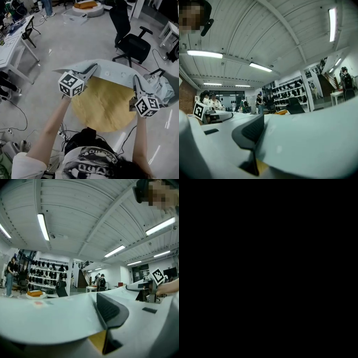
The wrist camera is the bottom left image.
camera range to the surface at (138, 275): 4220 mm.
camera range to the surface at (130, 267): 4855 mm.
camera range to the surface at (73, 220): 1313 mm.
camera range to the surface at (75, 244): 2599 mm.
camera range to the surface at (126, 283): 3989 mm.
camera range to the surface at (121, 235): 1745 mm.
